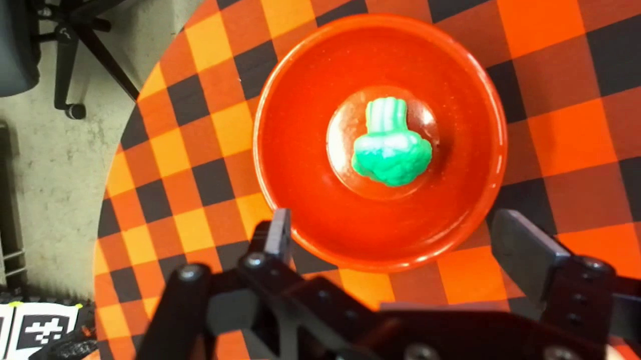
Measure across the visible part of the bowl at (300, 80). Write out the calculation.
Physical span ≈ 16.1 cm
Opposite edges: (307, 36), (453, 248)
Apparent span = √((453 − 307)² + (248 − 36)²) = 257 px
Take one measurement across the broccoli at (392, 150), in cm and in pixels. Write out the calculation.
Physical span ≈ 5.2 cm
Opposite edges: (381, 182), (407, 110)
Apparent span = √((407 − 381)² + (182 − 110)²) = 77 px
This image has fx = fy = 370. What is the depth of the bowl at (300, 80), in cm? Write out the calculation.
Distance from the camera = focal length × physical span / apparent span = 370 × 16.1 / 257 = 23.2 cm
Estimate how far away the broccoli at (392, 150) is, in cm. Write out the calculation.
Distance from the camera = focal length × physical span / apparent span = 370 × 5.2 / 77 = 25.0 cm
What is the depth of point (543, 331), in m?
0.08
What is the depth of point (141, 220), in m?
0.40
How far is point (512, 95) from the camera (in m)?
0.24
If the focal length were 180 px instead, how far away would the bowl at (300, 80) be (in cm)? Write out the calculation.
Distance from the camera = focal length × physical span / apparent span = 180 × 16.1 / 257 = 11.3 cm
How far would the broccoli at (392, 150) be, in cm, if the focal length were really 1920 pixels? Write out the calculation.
Distance from the camera = focal length × physical span / apparent span = 1920 × 5.2 / 77 = 129.7 cm
